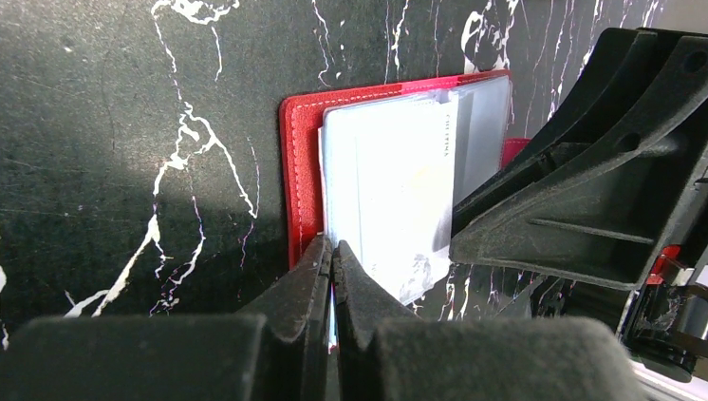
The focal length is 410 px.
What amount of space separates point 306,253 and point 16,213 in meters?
0.073

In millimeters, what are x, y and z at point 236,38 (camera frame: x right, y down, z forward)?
(-32, -44, 110)

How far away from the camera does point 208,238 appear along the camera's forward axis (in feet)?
0.391

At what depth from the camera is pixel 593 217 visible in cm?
17.6

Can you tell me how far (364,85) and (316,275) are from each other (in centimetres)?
7.8

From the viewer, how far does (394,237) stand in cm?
16.8

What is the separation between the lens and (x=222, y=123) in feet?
0.372

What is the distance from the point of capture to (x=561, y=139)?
0.184 meters

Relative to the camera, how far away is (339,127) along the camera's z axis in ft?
0.439

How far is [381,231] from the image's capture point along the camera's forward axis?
0.161 meters

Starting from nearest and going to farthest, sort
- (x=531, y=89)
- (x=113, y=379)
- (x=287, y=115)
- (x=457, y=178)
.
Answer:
(x=113, y=379)
(x=287, y=115)
(x=457, y=178)
(x=531, y=89)

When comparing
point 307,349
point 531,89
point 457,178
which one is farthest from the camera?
point 531,89

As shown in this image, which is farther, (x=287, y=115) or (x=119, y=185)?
(x=287, y=115)

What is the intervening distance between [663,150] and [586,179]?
0.090 ft

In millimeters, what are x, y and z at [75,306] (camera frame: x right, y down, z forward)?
(-68, 26, 96)

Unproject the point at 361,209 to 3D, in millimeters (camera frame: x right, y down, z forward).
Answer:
(2, 3, 151)

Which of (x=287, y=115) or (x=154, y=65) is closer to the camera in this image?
(x=154, y=65)

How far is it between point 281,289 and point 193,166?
0.140ft

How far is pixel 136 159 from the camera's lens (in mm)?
98

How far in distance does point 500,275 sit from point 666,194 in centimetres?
16.6

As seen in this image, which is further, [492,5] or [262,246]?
[492,5]

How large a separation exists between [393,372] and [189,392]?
0.016 metres

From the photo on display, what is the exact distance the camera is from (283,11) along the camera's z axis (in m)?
0.119
